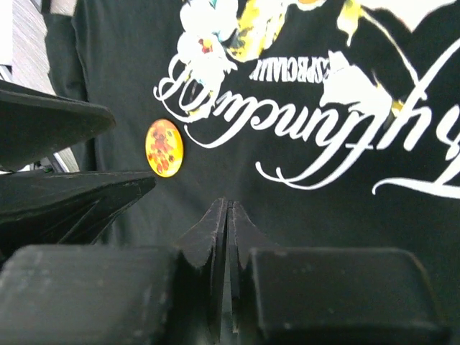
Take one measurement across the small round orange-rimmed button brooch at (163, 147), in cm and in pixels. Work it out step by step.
Real span ~ 4.4 cm
Edges: (161, 119), (167, 177)
Span in the image = sqrt((167 - 161)**2 + (177 - 119)**2) = 58 px
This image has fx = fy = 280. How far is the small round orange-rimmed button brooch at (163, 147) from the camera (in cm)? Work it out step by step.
Distance from the camera = focal length * real span / span in the image = 280 * 4.4 / 58 = 21.2 cm
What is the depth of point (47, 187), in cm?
10.9
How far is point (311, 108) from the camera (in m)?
0.136
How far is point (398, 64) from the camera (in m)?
0.109
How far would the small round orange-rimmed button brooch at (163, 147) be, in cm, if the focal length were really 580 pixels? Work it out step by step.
Distance from the camera = focal length * real span / span in the image = 580 * 4.4 / 58 = 44.0 cm
